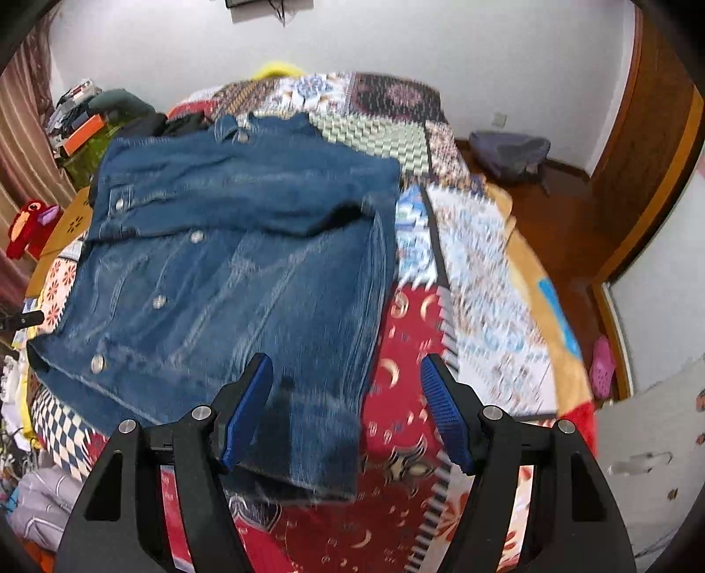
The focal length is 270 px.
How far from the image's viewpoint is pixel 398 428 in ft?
0.413

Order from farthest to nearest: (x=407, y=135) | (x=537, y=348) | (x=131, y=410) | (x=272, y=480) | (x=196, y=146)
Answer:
(x=407, y=135) → (x=196, y=146) → (x=537, y=348) → (x=131, y=410) → (x=272, y=480)

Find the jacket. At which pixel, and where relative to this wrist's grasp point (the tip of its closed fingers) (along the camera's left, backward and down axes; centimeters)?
(229, 273), offset (10.7, -10.5, -5.3)

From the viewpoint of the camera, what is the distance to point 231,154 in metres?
0.331

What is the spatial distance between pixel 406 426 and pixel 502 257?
205 millimetres

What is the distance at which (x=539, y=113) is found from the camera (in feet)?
3.311

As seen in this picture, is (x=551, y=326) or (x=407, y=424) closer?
(x=407, y=424)

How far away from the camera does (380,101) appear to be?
52.2cm

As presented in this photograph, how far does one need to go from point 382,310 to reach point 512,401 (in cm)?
10.7

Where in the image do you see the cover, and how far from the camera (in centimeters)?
(410, 353), 15.2 centimeters

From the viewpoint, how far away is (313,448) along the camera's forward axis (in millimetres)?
102

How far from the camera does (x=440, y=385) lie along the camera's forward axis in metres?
0.092

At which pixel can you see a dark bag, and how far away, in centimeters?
(511, 154), 101.6 centimeters

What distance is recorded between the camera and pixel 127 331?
7.50 inches

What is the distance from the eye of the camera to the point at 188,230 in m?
0.289

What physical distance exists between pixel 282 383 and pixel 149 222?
0.320m

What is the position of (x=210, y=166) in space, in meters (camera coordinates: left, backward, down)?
(0.188, -0.318, -0.176)

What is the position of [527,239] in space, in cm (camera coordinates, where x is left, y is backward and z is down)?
(-78.4, -95.8, -22.7)

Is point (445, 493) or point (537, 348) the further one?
point (537, 348)

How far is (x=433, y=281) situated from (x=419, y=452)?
11.6 centimetres
